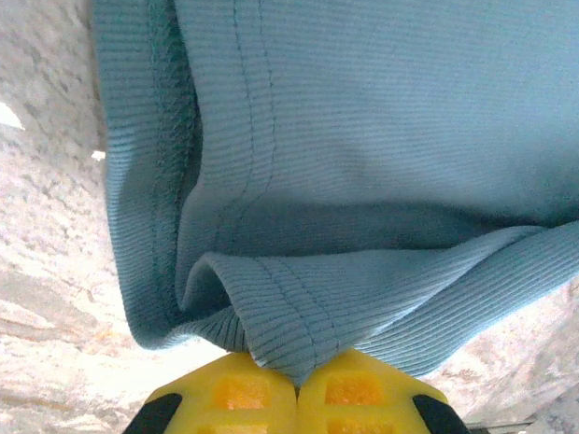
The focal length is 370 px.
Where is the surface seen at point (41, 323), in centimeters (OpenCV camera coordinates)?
(-7.6, 3.3, 11.2)

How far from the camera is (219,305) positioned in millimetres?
111

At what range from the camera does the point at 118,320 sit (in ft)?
0.403

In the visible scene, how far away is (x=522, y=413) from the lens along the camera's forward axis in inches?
21.98

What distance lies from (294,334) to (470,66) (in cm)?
9.3

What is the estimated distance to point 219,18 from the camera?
75 millimetres

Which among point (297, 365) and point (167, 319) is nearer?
point (297, 365)

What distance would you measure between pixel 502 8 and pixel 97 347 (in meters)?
0.165

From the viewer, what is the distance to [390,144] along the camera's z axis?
0.363ft

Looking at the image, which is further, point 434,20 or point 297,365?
point 434,20

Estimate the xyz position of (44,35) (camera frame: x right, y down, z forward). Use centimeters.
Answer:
(-4.7, -3.4, 6.9)

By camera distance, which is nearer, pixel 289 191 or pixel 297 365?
pixel 297 365

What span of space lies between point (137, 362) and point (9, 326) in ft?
0.154

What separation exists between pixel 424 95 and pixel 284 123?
0.046 meters

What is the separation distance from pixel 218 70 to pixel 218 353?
0.392ft

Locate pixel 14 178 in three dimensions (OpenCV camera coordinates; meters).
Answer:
(-0.063, -0.009, 0.083)

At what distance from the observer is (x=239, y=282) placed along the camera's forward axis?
0.279ft

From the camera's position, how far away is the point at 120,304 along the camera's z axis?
0.119m

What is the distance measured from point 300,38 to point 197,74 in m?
0.025

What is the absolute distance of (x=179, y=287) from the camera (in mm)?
107

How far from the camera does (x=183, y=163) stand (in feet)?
0.300
